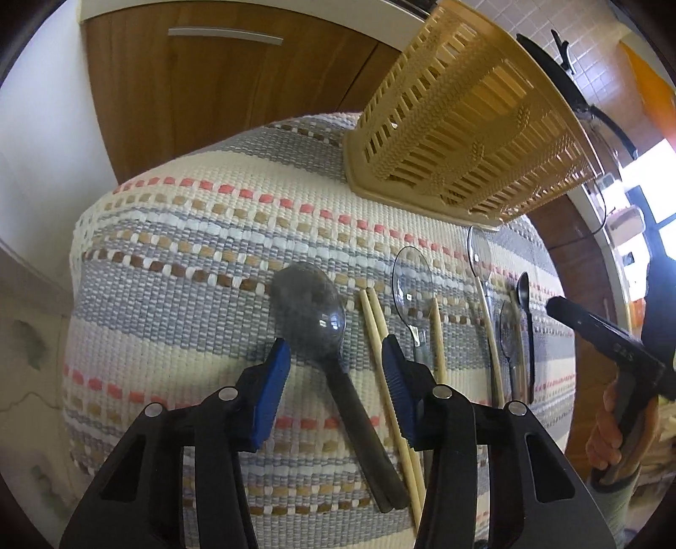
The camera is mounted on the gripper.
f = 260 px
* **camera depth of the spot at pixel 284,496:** 10 cm
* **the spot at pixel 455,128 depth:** 11 cm
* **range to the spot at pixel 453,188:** 17 cm
